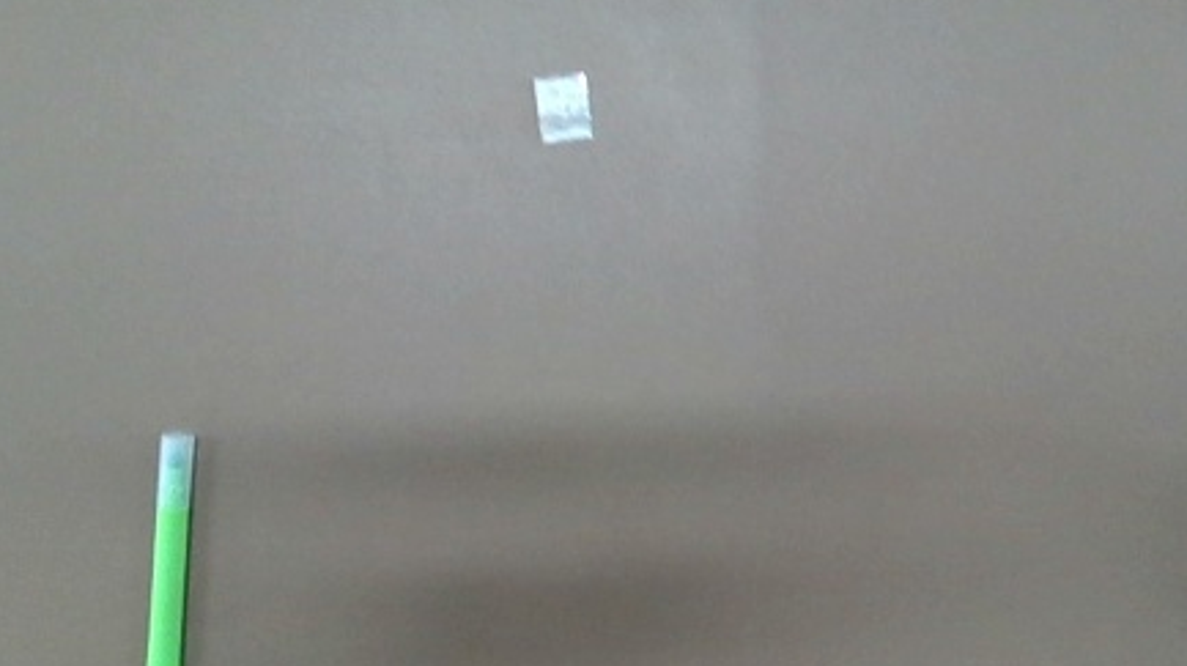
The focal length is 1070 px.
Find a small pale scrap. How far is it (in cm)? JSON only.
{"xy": [566, 116], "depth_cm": 49.8}
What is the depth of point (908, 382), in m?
0.518
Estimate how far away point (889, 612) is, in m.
0.533
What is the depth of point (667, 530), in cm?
52.6
